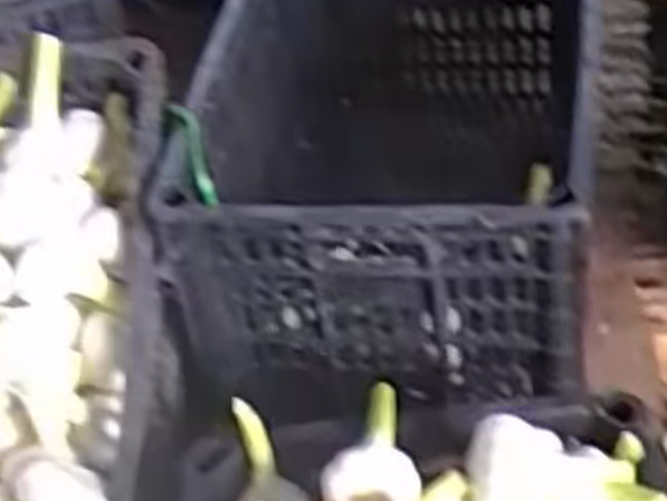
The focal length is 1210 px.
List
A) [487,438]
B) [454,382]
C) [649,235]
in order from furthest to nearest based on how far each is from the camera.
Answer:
[649,235] > [454,382] > [487,438]

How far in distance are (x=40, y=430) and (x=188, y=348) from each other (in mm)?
141

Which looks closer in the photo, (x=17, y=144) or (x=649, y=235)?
(x=17, y=144)

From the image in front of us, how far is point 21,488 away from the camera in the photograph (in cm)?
76.2

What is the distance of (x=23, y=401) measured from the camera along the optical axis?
0.807m

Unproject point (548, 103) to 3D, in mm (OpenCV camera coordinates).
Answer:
(206, -140, 1160)

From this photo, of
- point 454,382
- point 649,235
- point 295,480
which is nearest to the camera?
point 295,480

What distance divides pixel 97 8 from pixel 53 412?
400mm

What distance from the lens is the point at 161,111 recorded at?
0.893m

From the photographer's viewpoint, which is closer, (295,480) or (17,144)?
(295,480)

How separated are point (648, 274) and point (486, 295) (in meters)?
0.282

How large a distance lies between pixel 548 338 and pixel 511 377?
0.049 meters

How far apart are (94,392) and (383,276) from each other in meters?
0.210

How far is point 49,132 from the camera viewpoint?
89.5 centimetres

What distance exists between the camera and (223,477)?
755 millimetres

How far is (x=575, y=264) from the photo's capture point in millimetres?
787

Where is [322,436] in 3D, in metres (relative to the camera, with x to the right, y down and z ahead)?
(-0.007, 0.116, 0.756)

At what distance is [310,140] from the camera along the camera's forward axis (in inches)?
44.50

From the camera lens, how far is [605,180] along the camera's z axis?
3.612 ft

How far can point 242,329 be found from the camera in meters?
0.882

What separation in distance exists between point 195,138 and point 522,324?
261mm

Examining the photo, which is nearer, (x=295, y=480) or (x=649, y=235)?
(x=295, y=480)

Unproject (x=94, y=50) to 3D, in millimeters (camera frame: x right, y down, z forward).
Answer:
(-167, -140, 885)
